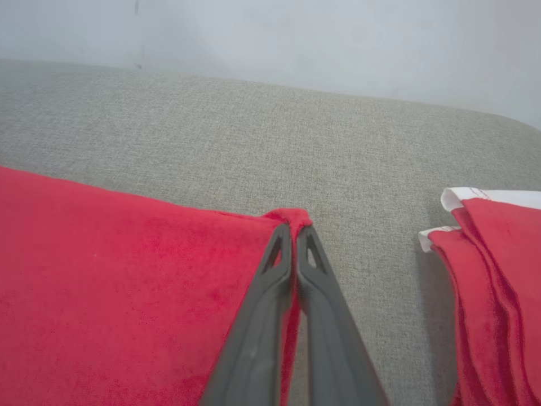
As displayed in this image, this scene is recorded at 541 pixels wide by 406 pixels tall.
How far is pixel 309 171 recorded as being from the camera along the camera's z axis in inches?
7.64

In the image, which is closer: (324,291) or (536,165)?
(324,291)

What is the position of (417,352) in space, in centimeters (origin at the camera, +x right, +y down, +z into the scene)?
(7.2, 7.3, 12.8)

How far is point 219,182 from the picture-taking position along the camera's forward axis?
0.186 meters

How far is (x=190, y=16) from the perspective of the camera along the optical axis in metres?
0.379

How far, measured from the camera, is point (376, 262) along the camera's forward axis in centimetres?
15.4

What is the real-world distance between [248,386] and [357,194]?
0.491 feet

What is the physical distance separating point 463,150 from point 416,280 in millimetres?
141

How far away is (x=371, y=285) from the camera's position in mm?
147

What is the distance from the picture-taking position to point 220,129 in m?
0.220

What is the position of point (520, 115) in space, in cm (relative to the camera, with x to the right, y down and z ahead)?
(39.9, -14.0, 39.1)

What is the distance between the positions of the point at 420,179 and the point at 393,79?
0.876 ft

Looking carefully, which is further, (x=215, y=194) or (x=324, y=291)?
(x=215, y=194)

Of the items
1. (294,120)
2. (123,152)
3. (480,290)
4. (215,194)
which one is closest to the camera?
(480,290)

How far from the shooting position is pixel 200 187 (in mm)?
183

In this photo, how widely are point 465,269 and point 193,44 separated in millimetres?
441

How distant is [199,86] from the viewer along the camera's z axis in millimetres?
266

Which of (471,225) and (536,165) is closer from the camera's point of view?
(471,225)

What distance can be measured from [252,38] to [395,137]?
27.0 cm

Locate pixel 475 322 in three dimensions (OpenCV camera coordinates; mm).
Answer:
(80, 47, 99)

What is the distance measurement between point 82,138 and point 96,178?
0.151 feet

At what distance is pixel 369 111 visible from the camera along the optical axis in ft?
0.823

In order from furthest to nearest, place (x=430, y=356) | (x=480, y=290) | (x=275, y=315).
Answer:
(x=430, y=356)
(x=480, y=290)
(x=275, y=315)
